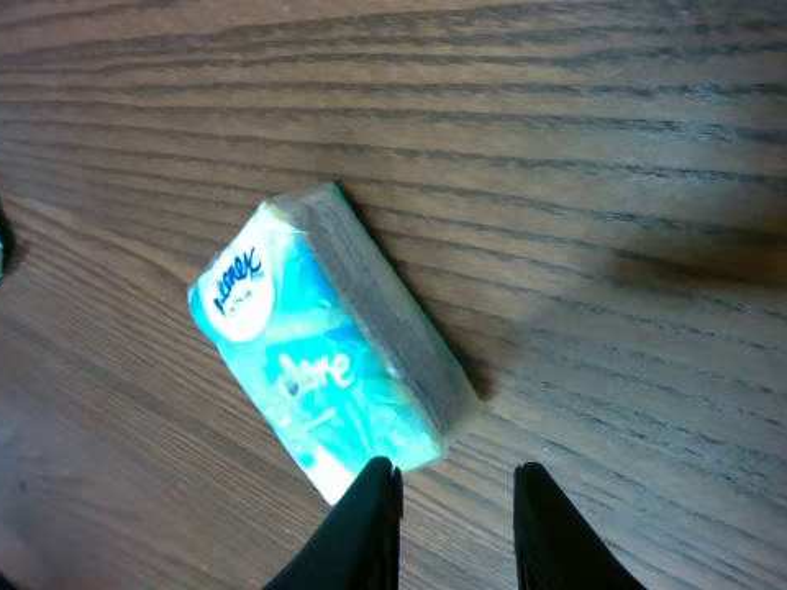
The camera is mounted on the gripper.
> what's the side-to-side gap from the fingers to the teal packet at (341,363)
left by 30 millimetres
> How far ahead of your fingertips is the teal packet at (341,363), counting only the way the gripper faces?
about 34 millimetres
